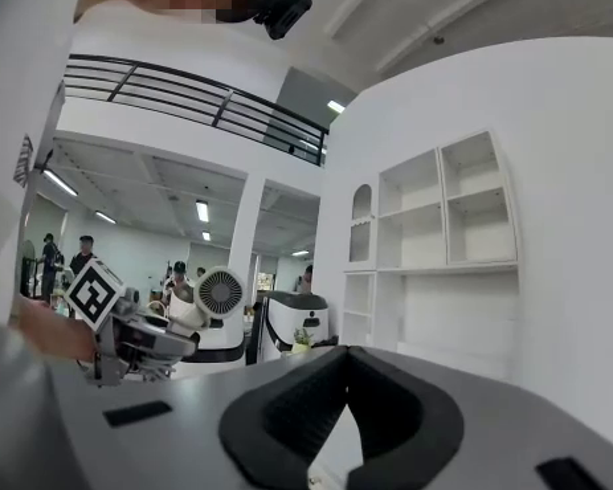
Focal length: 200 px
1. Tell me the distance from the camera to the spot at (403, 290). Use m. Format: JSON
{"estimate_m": 1.18}
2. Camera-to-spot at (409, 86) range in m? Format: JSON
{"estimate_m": 1.47}
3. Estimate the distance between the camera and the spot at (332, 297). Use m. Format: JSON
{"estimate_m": 1.91}
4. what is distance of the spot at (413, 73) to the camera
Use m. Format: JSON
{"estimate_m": 1.44}
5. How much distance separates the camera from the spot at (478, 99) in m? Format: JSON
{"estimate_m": 0.84}
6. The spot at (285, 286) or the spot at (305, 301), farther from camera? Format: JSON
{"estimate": "spot at (285, 286)"}
